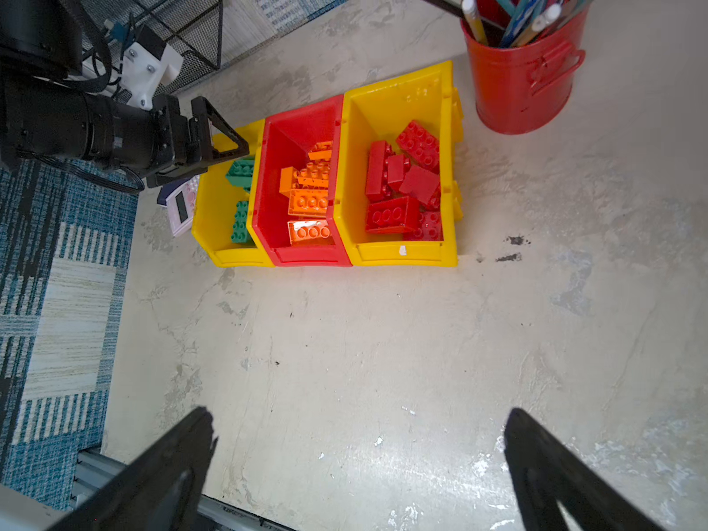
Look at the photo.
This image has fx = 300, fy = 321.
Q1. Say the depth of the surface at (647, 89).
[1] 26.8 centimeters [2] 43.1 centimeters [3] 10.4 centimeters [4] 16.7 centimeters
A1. 1

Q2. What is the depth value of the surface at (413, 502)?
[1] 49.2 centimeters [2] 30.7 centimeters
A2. 2

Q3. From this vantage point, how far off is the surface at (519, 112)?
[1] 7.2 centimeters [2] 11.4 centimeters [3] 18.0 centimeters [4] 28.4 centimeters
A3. 4

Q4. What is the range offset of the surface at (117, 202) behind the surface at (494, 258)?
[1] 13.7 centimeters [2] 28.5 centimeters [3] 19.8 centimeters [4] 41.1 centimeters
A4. 4

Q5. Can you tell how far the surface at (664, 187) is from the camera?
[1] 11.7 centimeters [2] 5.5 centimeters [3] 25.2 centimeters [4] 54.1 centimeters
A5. 3

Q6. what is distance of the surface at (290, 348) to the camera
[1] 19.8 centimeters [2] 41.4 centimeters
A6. 2

